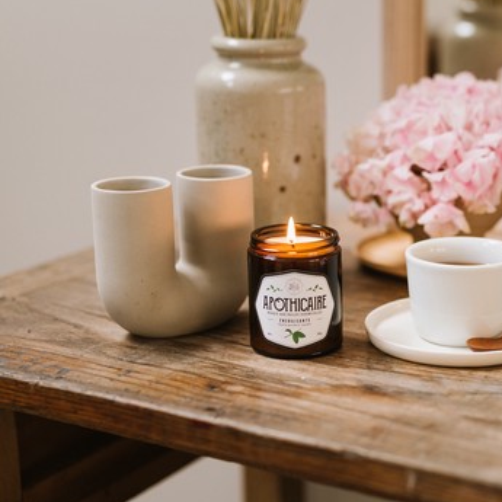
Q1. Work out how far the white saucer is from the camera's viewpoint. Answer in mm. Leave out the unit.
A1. 1163

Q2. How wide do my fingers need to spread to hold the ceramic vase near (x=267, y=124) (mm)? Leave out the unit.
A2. 114

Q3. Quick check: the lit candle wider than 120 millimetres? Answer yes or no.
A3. No

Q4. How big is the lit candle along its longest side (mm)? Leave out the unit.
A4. 103

